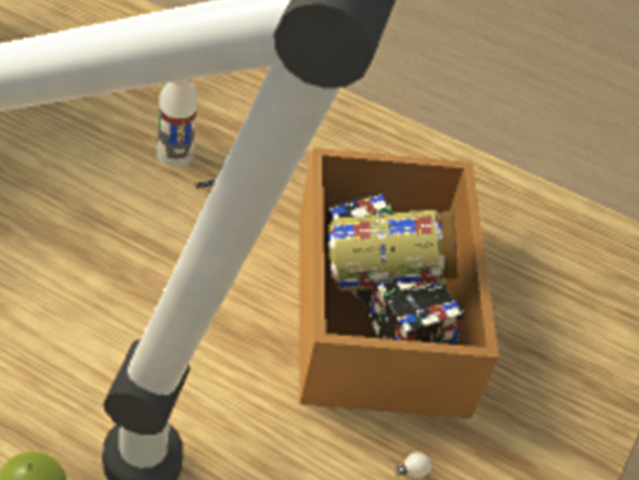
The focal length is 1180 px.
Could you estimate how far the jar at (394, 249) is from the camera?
Its depth is about 1.32 metres.

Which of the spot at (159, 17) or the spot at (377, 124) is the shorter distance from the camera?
Going with the spot at (159, 17).

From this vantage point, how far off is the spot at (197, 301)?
1.00 metres, roughly.

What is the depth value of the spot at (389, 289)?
Approximately 1.33 metres.

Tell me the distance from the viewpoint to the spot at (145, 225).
Around 1.49 metres.

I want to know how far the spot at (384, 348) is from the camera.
Close to 1.27 metres.

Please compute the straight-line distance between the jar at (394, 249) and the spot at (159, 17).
Straight line: 0.55 metres.

